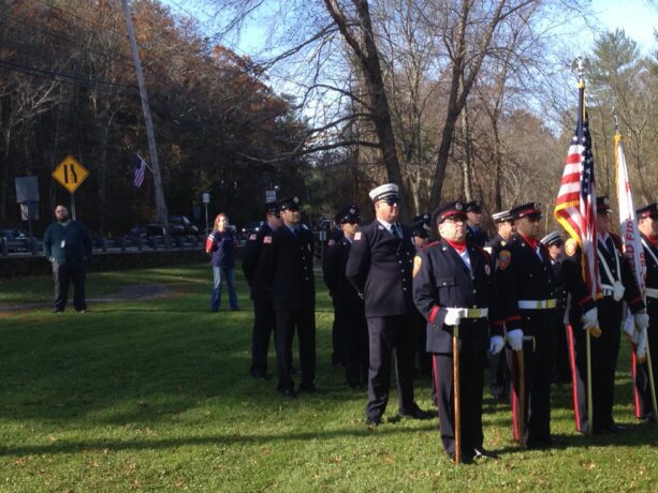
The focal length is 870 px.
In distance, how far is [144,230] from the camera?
51655 millimetres

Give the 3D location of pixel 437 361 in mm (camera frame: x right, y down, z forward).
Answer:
(911, 968, 7215)

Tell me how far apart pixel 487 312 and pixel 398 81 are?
93.5 ft

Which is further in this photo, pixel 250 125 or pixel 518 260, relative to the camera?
pixel 250 125

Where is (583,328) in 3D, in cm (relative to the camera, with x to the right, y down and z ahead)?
(242, 78, 811)

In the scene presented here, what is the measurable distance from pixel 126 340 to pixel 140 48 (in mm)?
37542

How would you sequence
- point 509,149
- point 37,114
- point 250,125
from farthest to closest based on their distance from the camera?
1. point 37,114
2. point 509,149
3. point 250,125

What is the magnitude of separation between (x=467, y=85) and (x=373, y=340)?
1644cm

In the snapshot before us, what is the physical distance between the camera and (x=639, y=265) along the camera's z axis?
8.24 metres

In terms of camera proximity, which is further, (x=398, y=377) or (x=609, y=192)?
(x=609, y=192)

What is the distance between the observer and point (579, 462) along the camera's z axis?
690cm

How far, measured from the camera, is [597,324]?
25.9 feet

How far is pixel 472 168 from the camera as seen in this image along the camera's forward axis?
28.1 meters

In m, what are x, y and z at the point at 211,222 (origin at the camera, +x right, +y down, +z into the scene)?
(-8.15, -1.66, 61.97)

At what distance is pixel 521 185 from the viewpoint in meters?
45.2

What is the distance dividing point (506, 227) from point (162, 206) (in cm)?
3121

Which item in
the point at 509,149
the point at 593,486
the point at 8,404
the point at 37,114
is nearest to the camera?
the point at 593,486

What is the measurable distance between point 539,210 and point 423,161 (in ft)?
73.9

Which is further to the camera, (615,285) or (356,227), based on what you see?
(356,227)

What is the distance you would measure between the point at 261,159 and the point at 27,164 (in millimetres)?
32163

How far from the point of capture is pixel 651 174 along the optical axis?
2265 inches

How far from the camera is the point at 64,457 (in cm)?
735

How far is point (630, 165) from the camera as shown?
57.3 meters
